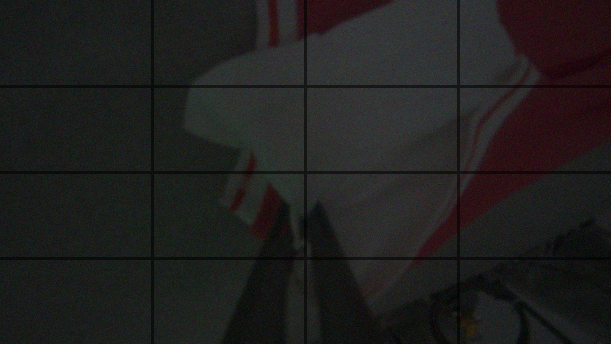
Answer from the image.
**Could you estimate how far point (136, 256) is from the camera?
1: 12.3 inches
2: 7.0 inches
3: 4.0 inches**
3

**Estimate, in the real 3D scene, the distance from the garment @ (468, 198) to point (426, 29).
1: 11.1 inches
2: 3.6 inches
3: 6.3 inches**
2

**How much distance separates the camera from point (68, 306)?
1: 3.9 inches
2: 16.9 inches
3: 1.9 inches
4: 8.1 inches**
1

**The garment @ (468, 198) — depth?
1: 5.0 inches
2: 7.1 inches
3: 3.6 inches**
1

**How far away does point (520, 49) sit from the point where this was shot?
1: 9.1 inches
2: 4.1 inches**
2

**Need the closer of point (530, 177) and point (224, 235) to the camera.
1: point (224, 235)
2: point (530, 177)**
1

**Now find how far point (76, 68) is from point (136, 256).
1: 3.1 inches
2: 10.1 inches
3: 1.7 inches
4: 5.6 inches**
1

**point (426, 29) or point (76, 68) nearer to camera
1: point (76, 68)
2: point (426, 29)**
1

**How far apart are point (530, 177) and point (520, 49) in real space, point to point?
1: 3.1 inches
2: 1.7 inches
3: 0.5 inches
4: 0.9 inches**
1

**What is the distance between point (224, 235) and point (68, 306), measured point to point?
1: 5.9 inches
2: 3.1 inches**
2

